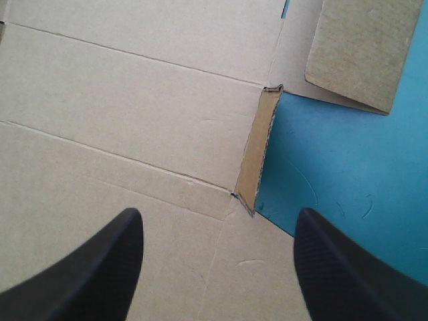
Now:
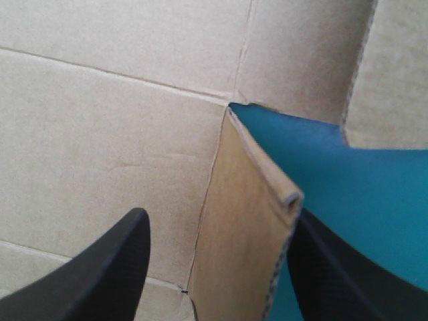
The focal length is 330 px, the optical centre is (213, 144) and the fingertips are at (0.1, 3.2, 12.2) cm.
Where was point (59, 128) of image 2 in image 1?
[175, 99]
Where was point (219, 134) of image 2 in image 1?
[257, 103]
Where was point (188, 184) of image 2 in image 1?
[239, 130]
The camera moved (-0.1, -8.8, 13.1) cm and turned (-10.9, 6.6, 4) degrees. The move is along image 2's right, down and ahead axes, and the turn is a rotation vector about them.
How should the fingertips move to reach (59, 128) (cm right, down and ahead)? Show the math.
In image 1: (175, 99)
Lens distortion: small
Corrected for the turn = (175, 99) rotated by (10.9, -6.6, -4) degrees = (127, 35)
Disparity in y = 35 - 128 = -93 px
Pixels from centre = 35 - 144 = -109 px
Depth = (focal length × move down - pixels from centre × move ahead) / disparity = (330 × (-8.8) - (-109) × 13.1) / (-93) = (-2904 - (-1427.9)) / (-93) = -1476.1 / (-93) = 15.9 cm
Right of the camera = (x - centre x) × depth / focal length = (59 - 213) × 15.9 / 330 = -7.4 cm
Down from the camera = (y - centre y) × depth / focal length = (128 - 144) × 15.9 / 330 = -0.8 cm
From the fingertips = (right, down, depth) - fingertips = (-7.4, -0.8, 15.9) - (0.1, 3.2, 12.2) = (-7.5, -4.0, 3.7) cm
Is that point where the fingertips would close? no
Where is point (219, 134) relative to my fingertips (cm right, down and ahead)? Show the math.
In image 1: (257, 103)
Lens distortion: small
Corrected for the turn = (257, 103) rotated by (10.9, -6.6, -4) degrees = (214, 36)
Disparity in y = 36 - 134 = -98 px
Pixels from centre = 36 - 144 = -108 px
Depth = (focal length × move down - pixels from centre × move ahead) / disparity = (330 × (-8.8) - (-108) × 13.1) / (-98) = (-2904 - (-1414.8)) / (-98) = -1489.2 / (-98) = 15.2 cm
Right of the camera = (x - centre x) × depth / focal length = (219 - 213) × 15.2 / 330 = 0.3 cm
Down from the camera = (y - centre y) × depth / focal length = (134 - 144) × 15.2 / 330 = -0.5 cm
From the fingertips = (right, down, depth) - fingertips = (0.3, -0.5, 15.2) - (0.1, 3.2, 12.2) = (0.2, -3.7, 3.0) cm
Is that point where the fingertips would close? no
